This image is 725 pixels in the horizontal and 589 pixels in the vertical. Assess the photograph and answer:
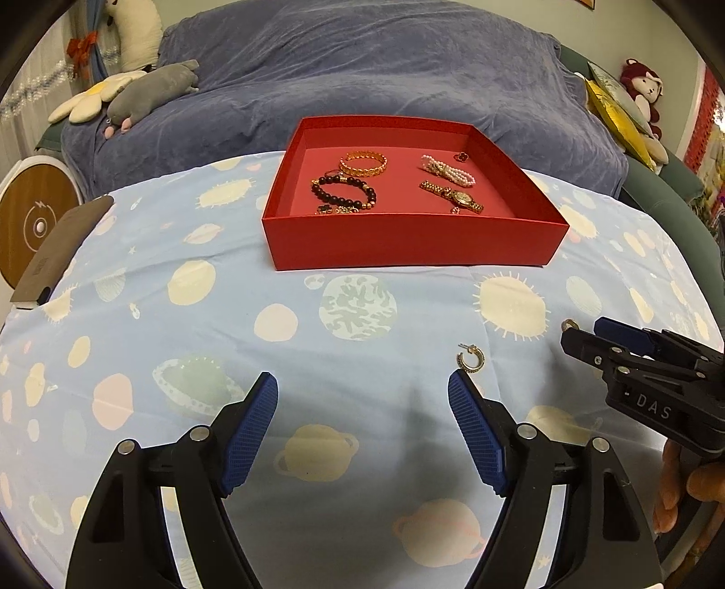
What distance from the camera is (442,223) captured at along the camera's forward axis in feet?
0.587

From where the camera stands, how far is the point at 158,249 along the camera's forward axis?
0.709ft

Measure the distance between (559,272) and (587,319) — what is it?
0.054 meters

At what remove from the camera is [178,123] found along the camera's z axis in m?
0.575

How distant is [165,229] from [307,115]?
0.579 meters

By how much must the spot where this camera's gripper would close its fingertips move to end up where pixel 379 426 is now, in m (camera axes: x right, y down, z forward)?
(0.008, 0.031, 0.012)

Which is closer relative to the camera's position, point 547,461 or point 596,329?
point 547,461

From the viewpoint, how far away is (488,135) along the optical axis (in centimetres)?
66.2

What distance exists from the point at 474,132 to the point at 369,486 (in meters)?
0.413

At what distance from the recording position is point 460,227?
0.183 m

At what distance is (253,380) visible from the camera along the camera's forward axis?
153mm

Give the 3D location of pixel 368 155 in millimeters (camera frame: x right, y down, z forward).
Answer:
(6, -191, 324)

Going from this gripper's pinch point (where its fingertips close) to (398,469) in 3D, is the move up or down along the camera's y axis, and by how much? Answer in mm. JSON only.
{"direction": "down", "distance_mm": 52}

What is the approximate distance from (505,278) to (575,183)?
3.004 feet

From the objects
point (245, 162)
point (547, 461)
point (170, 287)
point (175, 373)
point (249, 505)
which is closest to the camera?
point (547, 461)

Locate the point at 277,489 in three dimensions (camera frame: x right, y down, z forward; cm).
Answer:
(-4.5, 9.6, 11.8)

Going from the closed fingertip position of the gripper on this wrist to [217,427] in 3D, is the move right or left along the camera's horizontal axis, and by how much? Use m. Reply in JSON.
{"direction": "left", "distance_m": 0.047}

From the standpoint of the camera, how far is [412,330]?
0.180 meters

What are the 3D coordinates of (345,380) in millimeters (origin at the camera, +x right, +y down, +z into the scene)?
(-11, 44, 158)

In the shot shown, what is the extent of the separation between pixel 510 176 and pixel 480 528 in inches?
12.51

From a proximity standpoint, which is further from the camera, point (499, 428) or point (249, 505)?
point (249, 505)

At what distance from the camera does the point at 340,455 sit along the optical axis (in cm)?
13.2

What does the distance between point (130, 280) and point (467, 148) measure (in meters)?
0.448

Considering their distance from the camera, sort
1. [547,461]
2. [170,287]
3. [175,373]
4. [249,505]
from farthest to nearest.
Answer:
[170,287]
[175,373]
[249,505]
[547,461]

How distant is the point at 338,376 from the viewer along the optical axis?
0.159 metres

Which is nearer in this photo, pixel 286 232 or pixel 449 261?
pixel 286 232

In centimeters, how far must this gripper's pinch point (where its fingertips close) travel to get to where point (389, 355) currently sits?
4.2
